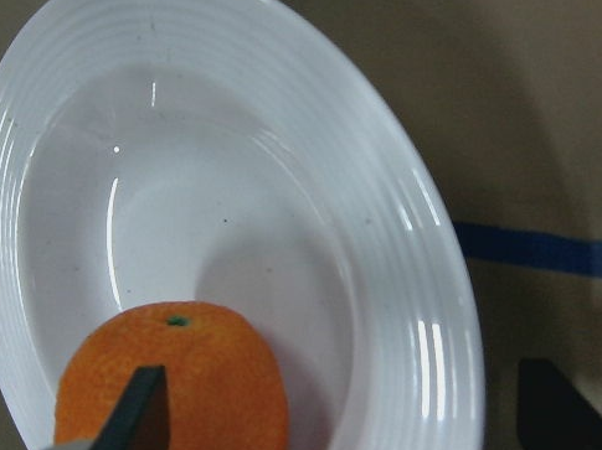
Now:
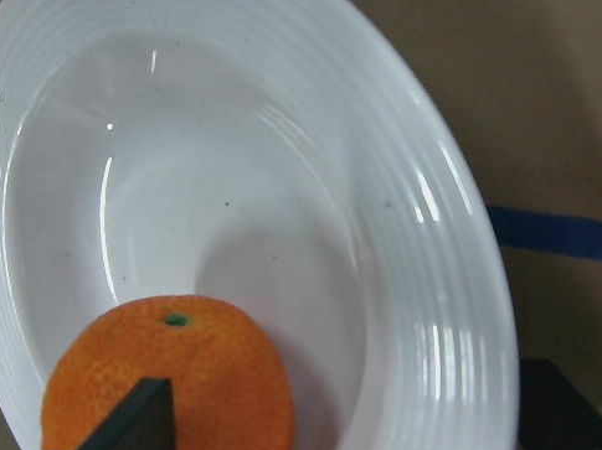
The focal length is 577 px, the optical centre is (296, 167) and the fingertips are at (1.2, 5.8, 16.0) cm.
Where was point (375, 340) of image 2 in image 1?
[361, 344]
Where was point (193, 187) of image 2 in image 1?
[193, 205]
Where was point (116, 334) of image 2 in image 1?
[121, 332]
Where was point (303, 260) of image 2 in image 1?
[295, 272]
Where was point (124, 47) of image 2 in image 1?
[129, 78]
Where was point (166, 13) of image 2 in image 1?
[169, 48]
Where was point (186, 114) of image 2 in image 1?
[187, 138]
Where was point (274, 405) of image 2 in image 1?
[266, 399]
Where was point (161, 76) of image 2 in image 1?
[164, 103]
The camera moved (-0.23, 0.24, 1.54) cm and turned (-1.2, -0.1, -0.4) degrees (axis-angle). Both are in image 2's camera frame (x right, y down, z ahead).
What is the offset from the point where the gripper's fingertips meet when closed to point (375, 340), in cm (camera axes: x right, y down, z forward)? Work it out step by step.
In image 1: (361, 344)
Lens distortion: small
Corrected for the turn = (361, 344) rotated by (1.2, 0.1, 0.4) degrees = (360, 331)
Disparity in x = 360 - 375 = -15 px
Pixels from centre = 360 - 296 = 64 px
Depth = (focal length × move right - pixels from centre × move ahead) / disparity = (577 × (-0.23) - 64 × 1.54) / (-15) = (-132.71 - 98.56) / (-15) = -231.27 / (-15) = 15.4 cm
Right of the camera = (x - centre x) × depth / focal length = (375 - 296) × 15.4 / 577 = 2.1 cm
Down from the camera = (y - centre y) × depth / focal length = (340 - 167) × 15.4 / 577 = 4.6 cm
Offset = (right, down, depth) - fingertips = (2.1, 4.6, 15.4) - (1.2, 5.8, 16.0) = (0.9, -1.2, -0.6) cm
Between the fingers? maybe
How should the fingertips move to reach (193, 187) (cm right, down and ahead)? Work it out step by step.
In image 1: (193, 205)
Lens distortion: small
Corrected for the turn = (193, 205) rotated by (1.2, 0.1, 0.4) degrees = (194, 192)
Disparity in y = 192 - 187 = 5 px, too small to triangulate
Estimated depth ≈ 19.6 cm
Right of the camera = (x - centre x) × depth / focal length = (193 - 296) × 19.6 / 577 = -3.5 cm
Down from the camera = (y - centre y) × depth / focal length = (187 - 167) × 19.6 / 577 = 0.7 cm
Offset = (right, down, depth) - fingertips = (-3.5, 0.7, 19.6) - (1.2, 5.8, 16.0) = (-4.7, -5.1, 3.6) cm
Between the fingers? no
